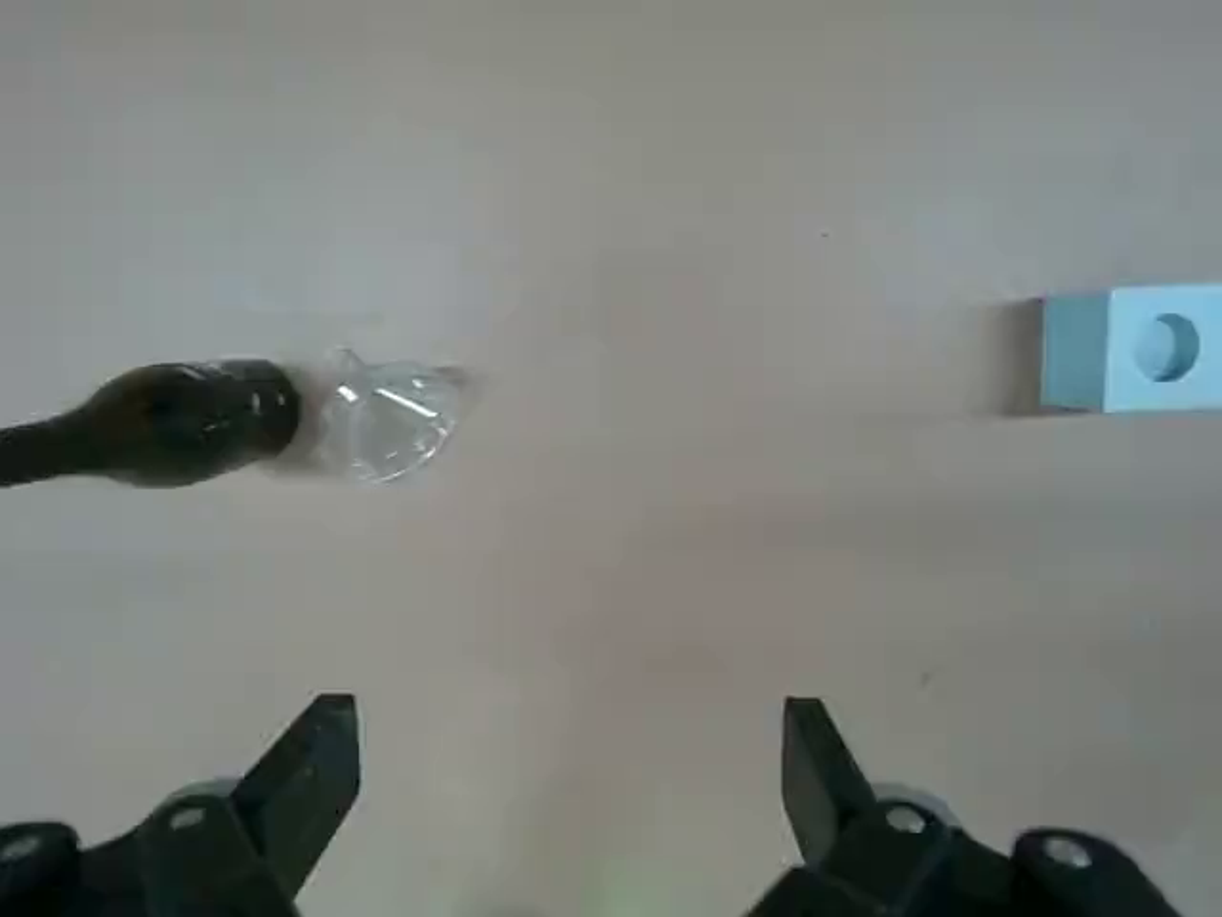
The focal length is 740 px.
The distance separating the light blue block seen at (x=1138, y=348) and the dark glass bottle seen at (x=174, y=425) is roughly 680 millimeters.
